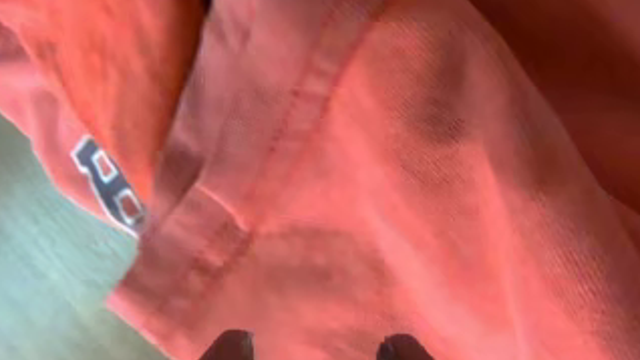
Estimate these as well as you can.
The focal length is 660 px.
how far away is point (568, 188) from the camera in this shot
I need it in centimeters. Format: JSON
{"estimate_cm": 11.0}
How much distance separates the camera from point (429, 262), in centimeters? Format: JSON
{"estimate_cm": 13.1}
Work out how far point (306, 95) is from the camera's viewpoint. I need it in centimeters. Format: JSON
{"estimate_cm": 13.1}
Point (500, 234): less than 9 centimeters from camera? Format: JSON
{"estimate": false}
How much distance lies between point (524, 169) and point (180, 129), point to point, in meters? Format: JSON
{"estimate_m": 0.080}
